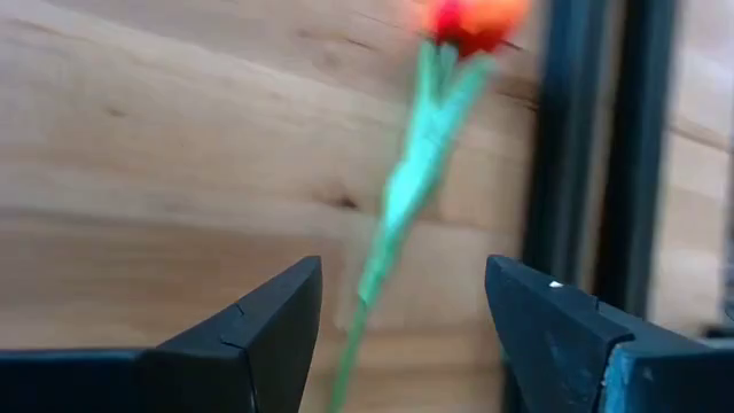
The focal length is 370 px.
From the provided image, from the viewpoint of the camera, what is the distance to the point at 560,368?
0.071m

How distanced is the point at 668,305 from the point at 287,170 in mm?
250

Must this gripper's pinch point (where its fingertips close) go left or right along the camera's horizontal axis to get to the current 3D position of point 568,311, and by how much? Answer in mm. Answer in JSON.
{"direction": "right", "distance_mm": 26}

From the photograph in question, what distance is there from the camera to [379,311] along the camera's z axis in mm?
156

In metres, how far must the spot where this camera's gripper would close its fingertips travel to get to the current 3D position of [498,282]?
0.025

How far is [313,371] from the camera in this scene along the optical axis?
0.475ft

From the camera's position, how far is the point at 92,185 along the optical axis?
4.50 inches

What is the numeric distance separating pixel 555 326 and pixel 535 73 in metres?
0.159

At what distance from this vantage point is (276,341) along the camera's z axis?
0.070 m

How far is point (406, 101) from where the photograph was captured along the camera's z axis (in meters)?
0.161

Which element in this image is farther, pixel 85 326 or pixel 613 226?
pixel 613 226

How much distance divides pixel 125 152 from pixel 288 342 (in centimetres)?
8.7

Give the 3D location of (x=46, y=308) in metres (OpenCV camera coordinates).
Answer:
(-0.097, 0.030, 0.110)

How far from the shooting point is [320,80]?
0.145 metres

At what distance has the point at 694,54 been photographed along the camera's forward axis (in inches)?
9.62

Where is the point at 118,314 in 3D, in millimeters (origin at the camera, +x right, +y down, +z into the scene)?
(-81, 34, 118)

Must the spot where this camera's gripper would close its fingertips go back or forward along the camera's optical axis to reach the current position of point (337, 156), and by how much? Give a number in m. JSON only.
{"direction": "forward", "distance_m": 0.039}

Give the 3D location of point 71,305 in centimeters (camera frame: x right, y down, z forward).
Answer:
(-9.2, 3.0, 11.2)

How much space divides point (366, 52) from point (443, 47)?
3.5cm

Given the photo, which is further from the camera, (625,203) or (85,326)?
(625,203)

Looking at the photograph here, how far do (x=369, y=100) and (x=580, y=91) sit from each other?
111 millimetres

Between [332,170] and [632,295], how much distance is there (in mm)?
179

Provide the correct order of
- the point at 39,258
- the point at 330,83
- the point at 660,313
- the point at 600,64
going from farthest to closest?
the point at 660,313
the point at 600,64
the point at 330,83
the point at 39,258

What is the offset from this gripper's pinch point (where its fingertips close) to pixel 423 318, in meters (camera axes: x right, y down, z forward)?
(0.012, 0.031, 0.057)

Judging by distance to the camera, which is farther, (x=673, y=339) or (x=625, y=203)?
(x=625, y=203)

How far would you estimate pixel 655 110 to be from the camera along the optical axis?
0.212 meters

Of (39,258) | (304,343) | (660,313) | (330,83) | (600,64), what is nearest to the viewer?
(304,343)
